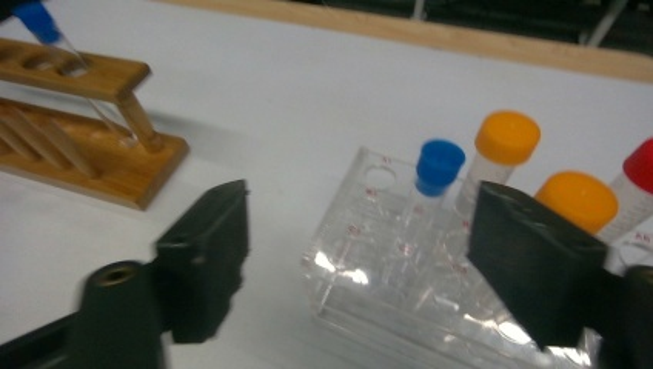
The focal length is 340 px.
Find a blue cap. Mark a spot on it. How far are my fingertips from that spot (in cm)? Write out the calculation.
Where the fingertips would meet: at (352, 203), depth ≈ 11.2 cm
Blue cap: at (441, 162), depth ≈ 12.2 cm
Forward = object depth - fingertip depth = 12.2 - 11.2 = 1.0 cm
Right of the fingertips ≈ 3.3 cm
Down from the fingertips ≈ -1.5 cm
Distance = √(forward² + right² + down²) = √(1.0² + 3.3² + (-1.5)²) = 3.8 cm
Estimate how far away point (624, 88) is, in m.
0.325
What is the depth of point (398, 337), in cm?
19.3
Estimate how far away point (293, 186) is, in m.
0.264
